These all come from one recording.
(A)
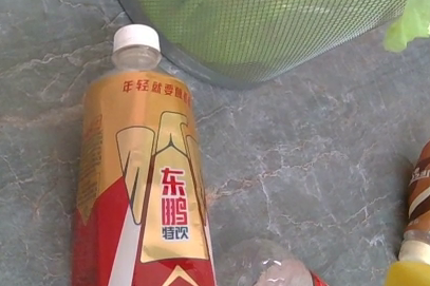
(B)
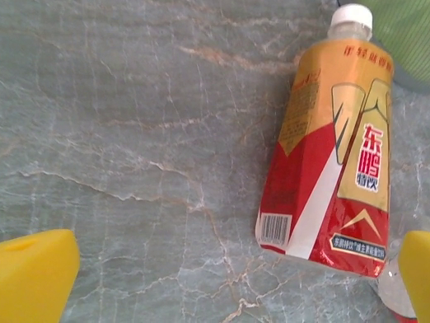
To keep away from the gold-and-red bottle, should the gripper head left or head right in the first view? right
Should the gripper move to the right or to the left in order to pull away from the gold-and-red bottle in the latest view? left
